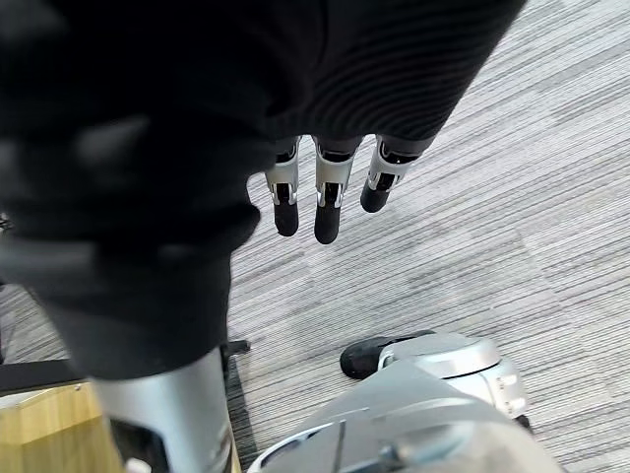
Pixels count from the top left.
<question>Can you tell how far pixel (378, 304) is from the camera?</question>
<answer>54.8 cm</answer>
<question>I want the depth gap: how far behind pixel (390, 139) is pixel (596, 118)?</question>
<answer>36.9 cm</answer>
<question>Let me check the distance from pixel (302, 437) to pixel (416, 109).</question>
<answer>15.2 cm</answer>
